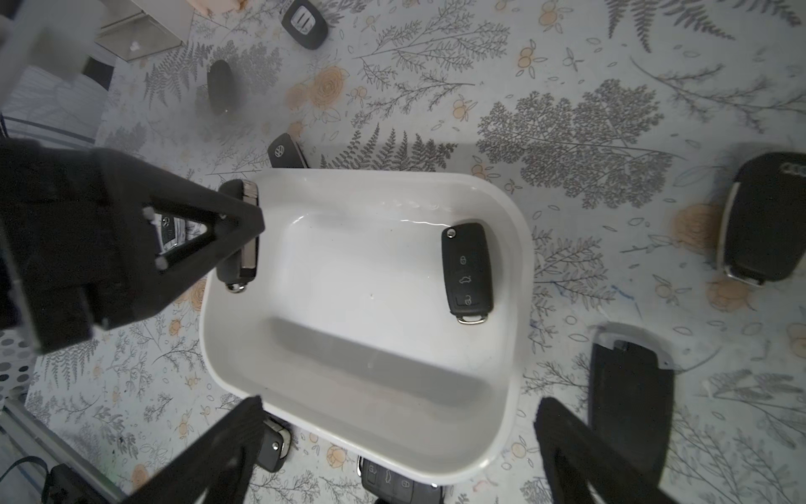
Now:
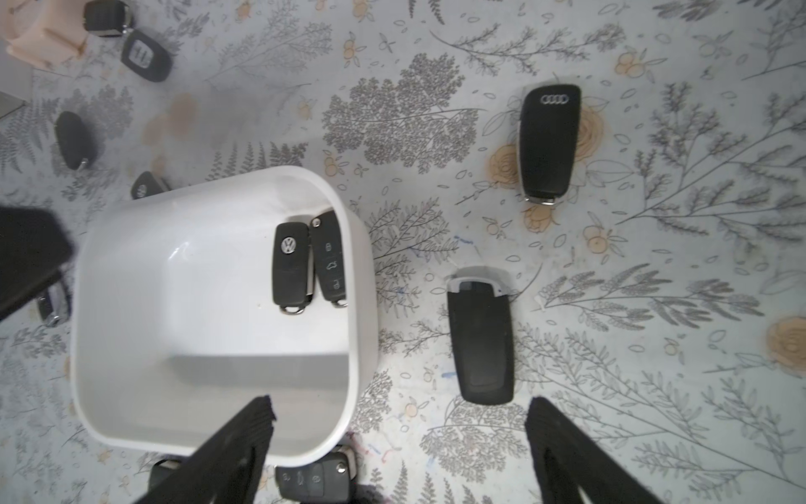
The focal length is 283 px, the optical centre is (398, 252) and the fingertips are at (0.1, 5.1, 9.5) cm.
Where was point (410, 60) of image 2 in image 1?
[598, 84]
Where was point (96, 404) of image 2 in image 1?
[214, 341]
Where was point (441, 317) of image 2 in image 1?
[576, 366]
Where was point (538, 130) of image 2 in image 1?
[763, 200]
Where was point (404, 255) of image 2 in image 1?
[545, 288]
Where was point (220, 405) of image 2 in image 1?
[317, 380]
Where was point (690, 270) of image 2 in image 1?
out of view
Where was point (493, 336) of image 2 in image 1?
[651, 412]
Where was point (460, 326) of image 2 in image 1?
[609, 388]
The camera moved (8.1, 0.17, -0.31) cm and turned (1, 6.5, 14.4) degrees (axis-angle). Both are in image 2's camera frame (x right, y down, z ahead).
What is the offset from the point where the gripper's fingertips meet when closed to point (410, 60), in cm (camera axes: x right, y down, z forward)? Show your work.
Same point in image 1: (598, 84)
Lens distortion: small
Without the rotation = (598, 84) rotated by (-1, -6.5, -14.4) degrees = (509, 63)
Parallax in x = 509 - 410 = 99 px
Pixels from centre = 509 - 398 = 111 px
Depth = (focal length * move right - pixels from centre * move ahead) / parallax = (283 * 8.1 - 111 * (-0.31)) / 99 = (2292.3 - (-34.41)) / 99 = 2326.71 / 99 = 23.5 cm
Right of the camera: about 1.0 cm
Down from the camera: about -14.9 cm
Offset = (right, down, depth) - fingertips = (1.0, -14.9, 23.5) - (0.1, 5.1, 9.5) = (0.9, -20.0, 14.0) cm
Between the fingers? no
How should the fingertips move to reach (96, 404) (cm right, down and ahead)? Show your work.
Same point in image 1: (214, 341)
Lens distortion: small
Without the rotation = (214, 341) rotated by (-1, -6.5, -14.4) degrees = (195, 405)
Parallax in x = 195 - 96 = 99 px
Pixels from centre = 195 - 398 = -203 px
Depth = (focal length * move right - pixels from centre * move ahead) / parallax = (283 * 8.1 - (-203) * (-0.31)) / 99 = (2292.3 - 62.93) / 99 = 2229.37 / 99 = 22.5 cm
Right of the camera: about -24.1 cm
Down from the camera: about 11.3 cm
Offset = (right, down, depth) - fingertips = (-24.1, 11.3, 22.5) - (0.1, 5.1, 9.5) = (-24.2, 6.2, 13.0) cm
Between the fingers? no
